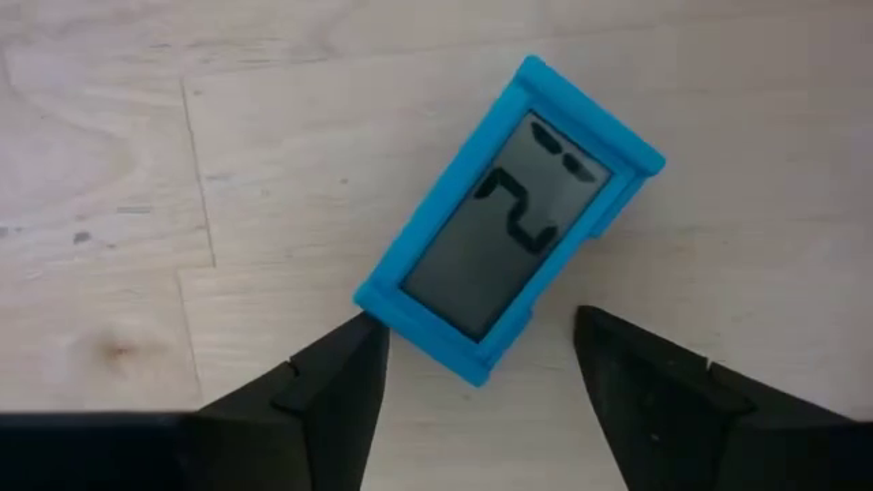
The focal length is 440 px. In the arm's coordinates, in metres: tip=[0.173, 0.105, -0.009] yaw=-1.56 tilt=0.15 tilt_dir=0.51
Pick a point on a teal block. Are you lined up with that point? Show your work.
Teal block: pixel (508, 216)
Spot straight below the gripper: (482, 323)
Error right in the image: about 0.003 m
Error up in the image: about 0.029 m
Image right, in the arm's axes = (cos(yaw), sin(yaw)) = (cos(-1.56), sin(-1.56)) = (0.011, -1.000)
Image up, in the arm's axes = (-sin(yaw), cos(yaw)) = (1.000, 0.011)
Move = error right * image right + error up * image up = 0.003 * (0.011, -1.000) + 0.029 * (1.000, 0.011) = (0.029, -0.003) m
Goal = tip + move = (0.173, 0.105) + (0.029, -0.003) = (0.202, 0.102) m
Length of the move = sqrt(0.029^2 + (-0.003)^2) = 0.029 m
Lined up (within 0.02 m)? 0.029 >= 0.02, so no
